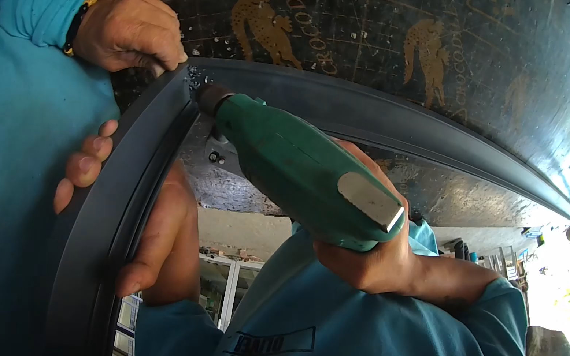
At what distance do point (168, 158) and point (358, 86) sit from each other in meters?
0.189

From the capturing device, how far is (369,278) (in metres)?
0.144

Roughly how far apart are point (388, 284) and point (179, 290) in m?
0.220

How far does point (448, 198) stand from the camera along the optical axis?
1.113 feet

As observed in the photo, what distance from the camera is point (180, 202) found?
161 millimetres

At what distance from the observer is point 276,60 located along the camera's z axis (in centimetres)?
20.3

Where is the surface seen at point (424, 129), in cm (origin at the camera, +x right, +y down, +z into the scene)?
(16.1, -5.8, 22.1)

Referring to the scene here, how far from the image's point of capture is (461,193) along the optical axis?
32.5cm

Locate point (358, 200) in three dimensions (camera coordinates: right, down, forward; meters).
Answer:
(0.037, 0.011, 0.111)

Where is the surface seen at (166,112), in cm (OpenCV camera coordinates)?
(-10.9, -6.1, 18.1)

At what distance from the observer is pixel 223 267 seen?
11.209 ft

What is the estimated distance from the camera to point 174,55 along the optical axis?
0.508 feet

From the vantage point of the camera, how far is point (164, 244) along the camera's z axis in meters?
0.135

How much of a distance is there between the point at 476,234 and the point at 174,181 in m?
3.169

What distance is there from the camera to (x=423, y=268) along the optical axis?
0.175m

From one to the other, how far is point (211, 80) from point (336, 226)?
0.183 metres
